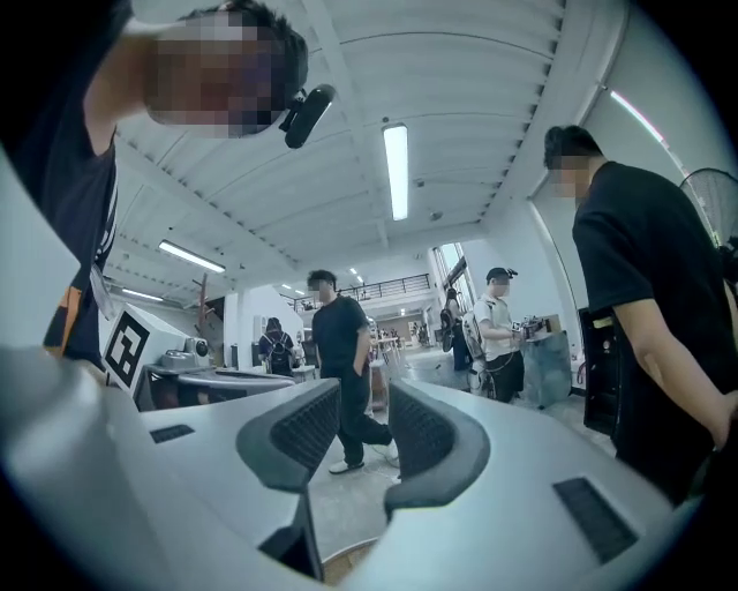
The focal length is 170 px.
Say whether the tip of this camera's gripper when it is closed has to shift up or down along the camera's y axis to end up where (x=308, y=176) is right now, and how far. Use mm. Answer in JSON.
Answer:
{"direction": "up", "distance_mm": 1299}

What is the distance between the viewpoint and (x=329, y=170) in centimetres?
164.3

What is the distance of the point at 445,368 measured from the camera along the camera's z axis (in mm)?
3243

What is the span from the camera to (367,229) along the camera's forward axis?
112.40 inches

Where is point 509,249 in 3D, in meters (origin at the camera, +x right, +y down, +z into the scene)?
(2.399, -0.673, 2.457)

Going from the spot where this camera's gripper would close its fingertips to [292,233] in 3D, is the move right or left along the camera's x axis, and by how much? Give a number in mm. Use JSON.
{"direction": "left", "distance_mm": 1230}

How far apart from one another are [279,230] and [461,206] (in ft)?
9.869

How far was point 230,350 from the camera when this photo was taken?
3287 millimetres

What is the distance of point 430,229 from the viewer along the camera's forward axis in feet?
10.503

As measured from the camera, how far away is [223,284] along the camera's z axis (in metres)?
3.449

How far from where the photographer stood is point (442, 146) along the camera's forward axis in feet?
4.883

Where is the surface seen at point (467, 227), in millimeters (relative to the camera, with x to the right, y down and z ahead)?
(2000, -1241, 3132)

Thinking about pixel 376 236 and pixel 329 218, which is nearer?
pixel 329 218

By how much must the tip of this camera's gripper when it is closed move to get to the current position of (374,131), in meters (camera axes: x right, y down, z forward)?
(0.057, -1.523, 1.175)

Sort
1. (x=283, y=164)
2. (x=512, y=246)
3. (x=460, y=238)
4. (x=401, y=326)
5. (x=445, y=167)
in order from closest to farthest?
(x=283, y=164), (x=445, y=167), (x=512, y=246), (x=460, y=238), (x=401, y=326)

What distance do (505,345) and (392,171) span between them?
184.2 cm

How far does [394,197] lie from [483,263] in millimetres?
2858

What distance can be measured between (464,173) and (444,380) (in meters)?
3.209

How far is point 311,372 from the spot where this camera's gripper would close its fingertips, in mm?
3226

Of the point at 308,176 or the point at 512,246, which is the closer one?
the point at 308,176

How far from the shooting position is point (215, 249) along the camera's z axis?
94.19 inches

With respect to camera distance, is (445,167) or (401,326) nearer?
(445,167)

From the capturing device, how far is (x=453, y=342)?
10.022ft

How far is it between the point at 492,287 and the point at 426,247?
6.453 feet

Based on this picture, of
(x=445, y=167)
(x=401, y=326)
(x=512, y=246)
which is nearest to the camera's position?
(x=445, y=167)

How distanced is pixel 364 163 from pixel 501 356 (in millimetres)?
2244

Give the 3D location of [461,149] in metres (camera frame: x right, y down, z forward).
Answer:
(1.068, -1.605, 1.529)
